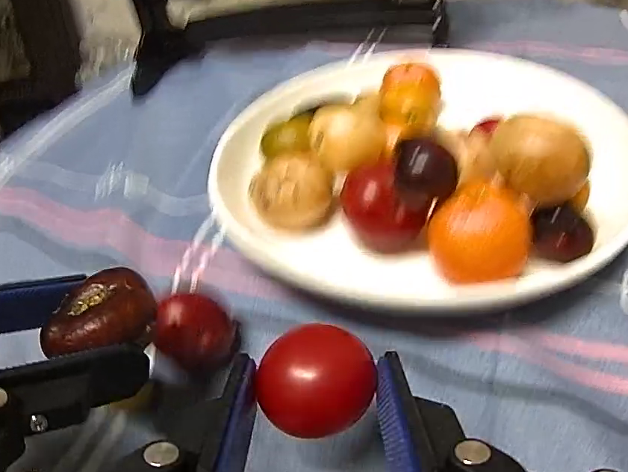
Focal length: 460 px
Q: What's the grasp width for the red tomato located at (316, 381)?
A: Approx. 3.2 cm.
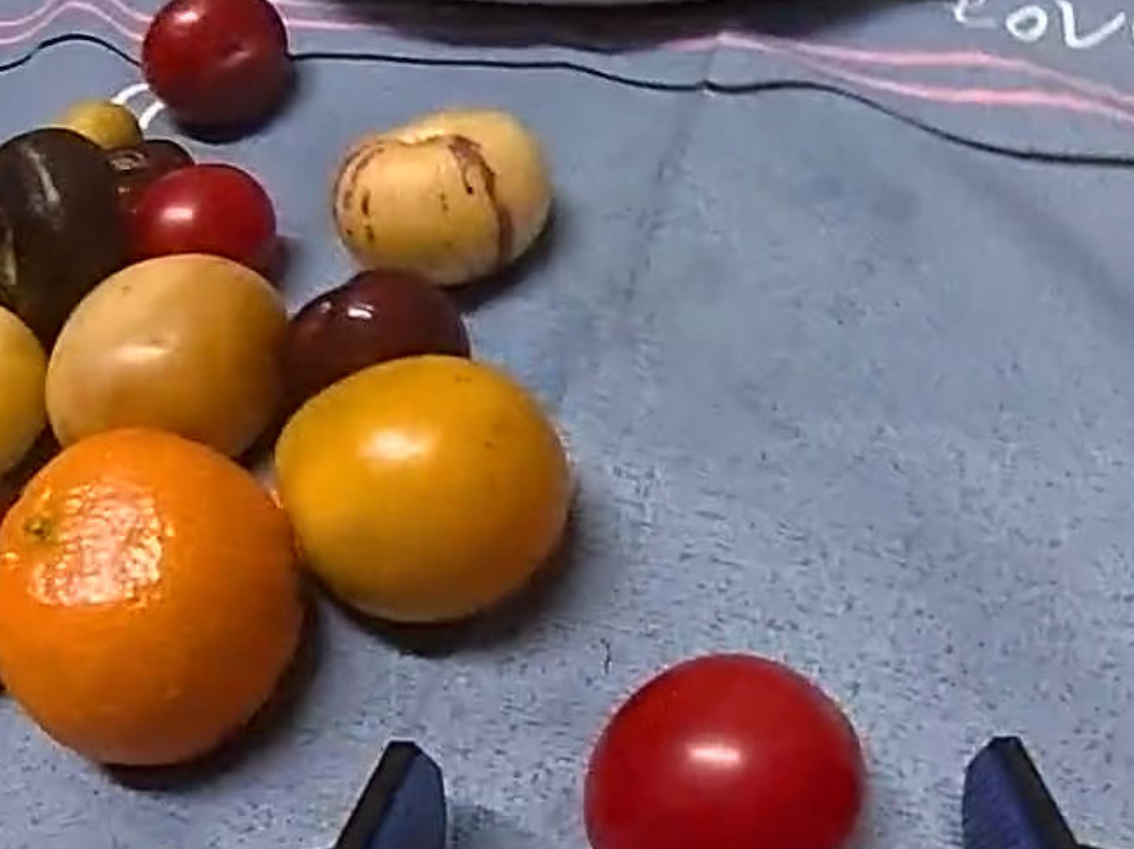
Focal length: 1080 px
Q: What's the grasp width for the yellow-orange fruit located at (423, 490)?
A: Approx. 3.8 cm.
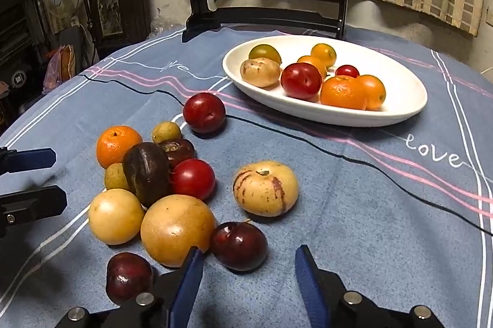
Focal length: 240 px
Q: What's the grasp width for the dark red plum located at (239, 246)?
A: Approx. 3.2 cm.
